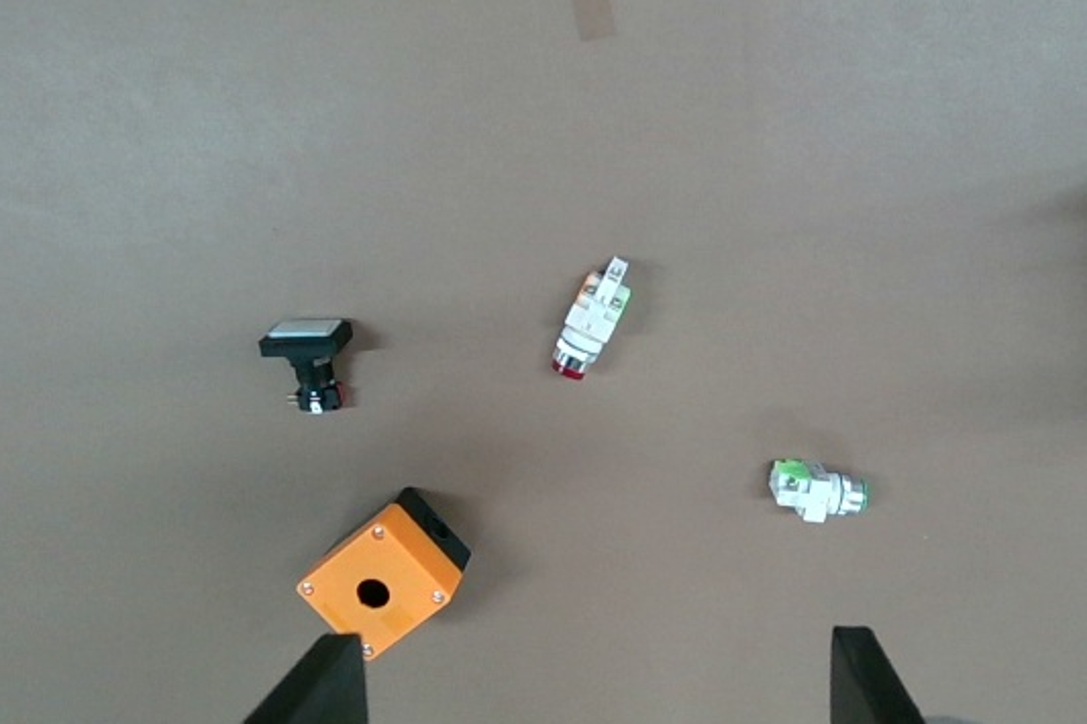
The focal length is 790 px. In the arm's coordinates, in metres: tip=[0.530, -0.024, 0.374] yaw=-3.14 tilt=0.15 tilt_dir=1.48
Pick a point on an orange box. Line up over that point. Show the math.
Orange box: pixel (390, 576)
Where the gripper would land: (645, 308)
Offset right in the picture: about -0.166 m
Offset up in the picture: about -0.160 m
Picture right, in the arm's axes = (cos(yaw), sin(yaw)) = (cos(-3.14), sin(-3.14)) = (-1.000, -0.002)
Picture up, in the arm's axes = (-sin(yaw), cos(yaw)) = (0.002, -1.000)
Move = offset right * picture right + offset up * picture up = -0.166 * (-1.000, -0.002) + (-0.160) * (0.002, -1.000) = (0.166, 0.160) m
Target = tip + move = (0.530, -0.024) + (0.166, 0.160) = (0.696, 0.136) m
Length of the move = sqrt(0.166^2 + 0.160^2) = 0.231 m
Already lined up (within 0.02 m)? 0.231 >= 0.02, so no
